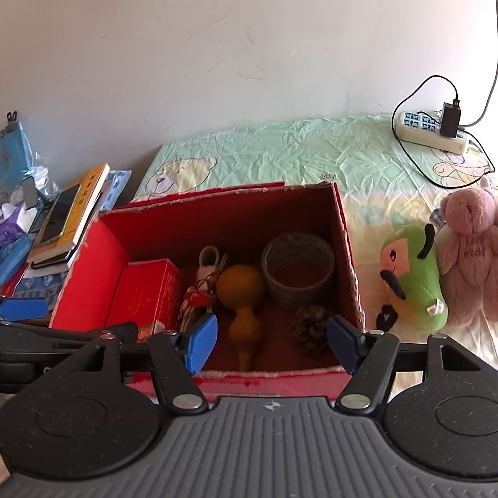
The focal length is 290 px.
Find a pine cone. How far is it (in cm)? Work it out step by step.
Pixel: (311, 330)
Edge pixels: (306, 352), (314, 304)
Size in the image = sqrt((314 - 306)^2 + (352 - 304)^2) = 49 px
True size: about 5.2 cm
Depth = focal length * true size / size in the image = 290 * 5.2 / 49 = 30.8 cm
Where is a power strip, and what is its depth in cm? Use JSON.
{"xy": [431, 132], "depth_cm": 50.6}
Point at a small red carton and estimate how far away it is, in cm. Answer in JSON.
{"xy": [146, 295], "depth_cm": 31.8}
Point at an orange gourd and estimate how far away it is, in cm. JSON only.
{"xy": [239, 295], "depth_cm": 31.5}
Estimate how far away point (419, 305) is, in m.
0.255
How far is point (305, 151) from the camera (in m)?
0.557
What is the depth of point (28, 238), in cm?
53.3
